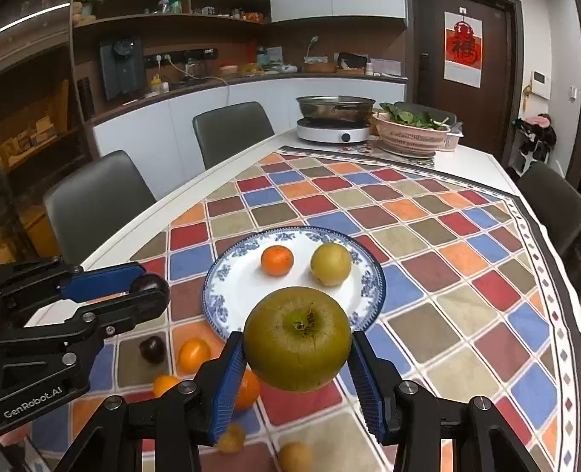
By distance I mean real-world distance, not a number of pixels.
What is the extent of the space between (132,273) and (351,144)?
0.786 metres

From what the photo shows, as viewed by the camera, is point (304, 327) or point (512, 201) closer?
point (304, 327)

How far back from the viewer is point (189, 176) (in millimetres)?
1220

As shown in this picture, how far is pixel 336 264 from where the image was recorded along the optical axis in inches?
11.11

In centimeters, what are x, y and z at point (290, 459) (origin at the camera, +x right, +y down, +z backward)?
(-0.1, 15.7, -13.7)

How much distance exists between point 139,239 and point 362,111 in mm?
693

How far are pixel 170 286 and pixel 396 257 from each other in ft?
1.027

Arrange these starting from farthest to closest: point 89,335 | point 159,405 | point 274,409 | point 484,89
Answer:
point 484,89 → point 274,409 → point 89,335 → point 159,405

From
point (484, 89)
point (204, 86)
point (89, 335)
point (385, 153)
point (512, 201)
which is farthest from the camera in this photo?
point (484, 89)

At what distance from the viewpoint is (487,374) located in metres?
0.185

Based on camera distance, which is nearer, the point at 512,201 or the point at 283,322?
the point at 283,322

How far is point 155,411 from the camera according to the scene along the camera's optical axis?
6.1 cm

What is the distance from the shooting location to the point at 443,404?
5.9cm

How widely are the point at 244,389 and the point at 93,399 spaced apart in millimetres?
187

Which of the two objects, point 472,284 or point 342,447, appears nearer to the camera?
point 342,447

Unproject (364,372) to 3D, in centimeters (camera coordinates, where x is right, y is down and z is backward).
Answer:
(2.6, 4.7, -8.0)

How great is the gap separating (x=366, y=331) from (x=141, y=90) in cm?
157.0

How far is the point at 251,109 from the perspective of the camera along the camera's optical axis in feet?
3.276

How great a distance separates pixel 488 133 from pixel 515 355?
7.566 feet

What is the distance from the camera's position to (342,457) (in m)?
0.149

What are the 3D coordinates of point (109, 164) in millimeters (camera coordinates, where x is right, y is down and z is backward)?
(-616, -264, -722)

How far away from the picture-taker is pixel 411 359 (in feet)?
0.711

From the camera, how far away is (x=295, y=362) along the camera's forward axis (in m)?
0.088
